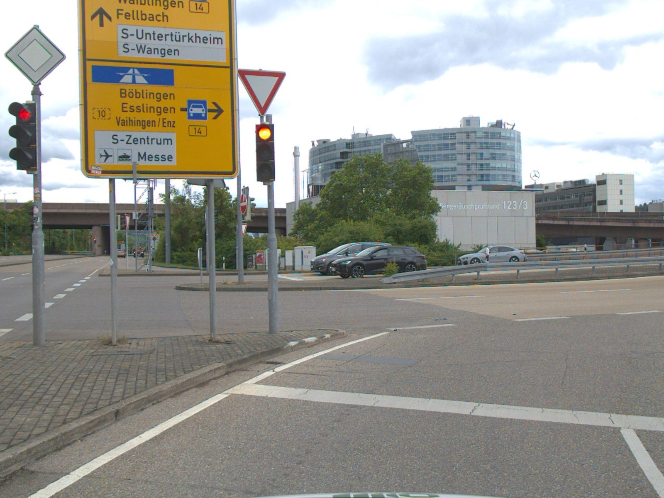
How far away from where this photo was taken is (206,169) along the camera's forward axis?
1017cm

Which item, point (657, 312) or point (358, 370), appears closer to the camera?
point (358, 370)

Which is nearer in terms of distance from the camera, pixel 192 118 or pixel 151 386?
pixel 151 386

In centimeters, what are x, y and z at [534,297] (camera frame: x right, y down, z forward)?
(602, 137, 1974)

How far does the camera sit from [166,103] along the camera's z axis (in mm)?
10046

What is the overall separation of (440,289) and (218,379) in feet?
55.0

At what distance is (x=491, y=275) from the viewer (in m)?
30.3

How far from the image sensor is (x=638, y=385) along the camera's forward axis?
729 centimetres

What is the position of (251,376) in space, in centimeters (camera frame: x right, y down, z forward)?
(-93, 140, 780)

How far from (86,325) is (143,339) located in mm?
3391

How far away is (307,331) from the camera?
1185 centimetres

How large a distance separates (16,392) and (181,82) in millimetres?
5243

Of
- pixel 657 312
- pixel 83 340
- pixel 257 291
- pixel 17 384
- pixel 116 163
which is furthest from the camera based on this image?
pixel 257 291

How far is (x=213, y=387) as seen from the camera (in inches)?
286

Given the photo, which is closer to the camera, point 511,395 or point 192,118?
point 511,395

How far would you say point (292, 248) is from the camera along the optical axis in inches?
2141

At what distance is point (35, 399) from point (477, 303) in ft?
43.6

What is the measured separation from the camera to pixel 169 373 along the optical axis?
727cm

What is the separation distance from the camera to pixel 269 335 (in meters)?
10.9

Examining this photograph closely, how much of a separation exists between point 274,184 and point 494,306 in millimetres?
7968

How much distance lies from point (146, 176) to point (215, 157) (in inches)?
40.8

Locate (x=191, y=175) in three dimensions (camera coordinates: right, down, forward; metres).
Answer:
(-2.12, -1.05, 10.12)

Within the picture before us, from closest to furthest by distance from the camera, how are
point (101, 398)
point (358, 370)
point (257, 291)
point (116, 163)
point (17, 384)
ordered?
point (101, 398) → point (17, 384) → point (358, 370) → point (116, 163) → point (257, 291)
